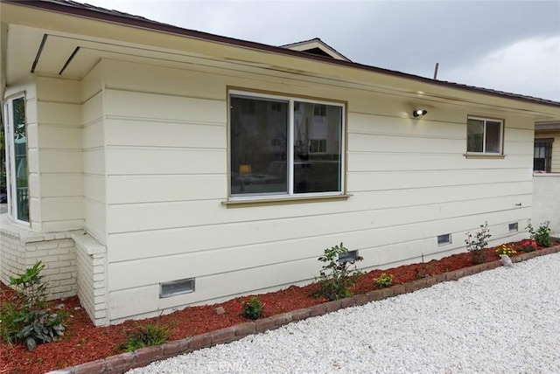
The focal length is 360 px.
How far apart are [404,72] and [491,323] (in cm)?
300

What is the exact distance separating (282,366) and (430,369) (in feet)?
3.83

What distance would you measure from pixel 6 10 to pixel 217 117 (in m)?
1.92

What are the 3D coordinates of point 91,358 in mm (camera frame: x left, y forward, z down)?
(1447, 2781, 1319)

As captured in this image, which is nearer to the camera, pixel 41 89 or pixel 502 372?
pixel 502 372

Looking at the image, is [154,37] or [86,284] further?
[86,284]

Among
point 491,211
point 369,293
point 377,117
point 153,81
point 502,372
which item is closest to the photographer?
point 502,372

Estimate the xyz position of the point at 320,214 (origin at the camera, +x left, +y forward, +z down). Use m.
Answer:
(-0.52, 4.64, 0.35)

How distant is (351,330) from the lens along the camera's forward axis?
350 cm

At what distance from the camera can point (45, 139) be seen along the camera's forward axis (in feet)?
13.4

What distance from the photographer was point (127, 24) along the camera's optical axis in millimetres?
2641

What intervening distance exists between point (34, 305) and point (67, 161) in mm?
1690

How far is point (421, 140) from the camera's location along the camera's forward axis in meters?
5.66

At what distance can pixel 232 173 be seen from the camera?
4.02m

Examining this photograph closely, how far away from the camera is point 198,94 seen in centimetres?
371

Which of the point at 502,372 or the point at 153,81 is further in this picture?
the point at 153,81

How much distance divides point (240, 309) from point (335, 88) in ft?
9.56

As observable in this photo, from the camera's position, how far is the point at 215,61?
3568mm

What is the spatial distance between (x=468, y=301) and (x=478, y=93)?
3.06 metres

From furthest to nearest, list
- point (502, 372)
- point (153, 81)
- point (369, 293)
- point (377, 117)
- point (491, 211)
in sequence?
point (491, 211) → point (377, 117) → point (369, 293) → point (153, 81) → point (502, 372)

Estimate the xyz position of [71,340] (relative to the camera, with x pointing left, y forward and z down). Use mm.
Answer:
(1771, 3076, 1303)

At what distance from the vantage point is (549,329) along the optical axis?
360cm

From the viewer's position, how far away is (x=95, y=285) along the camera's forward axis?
332cm
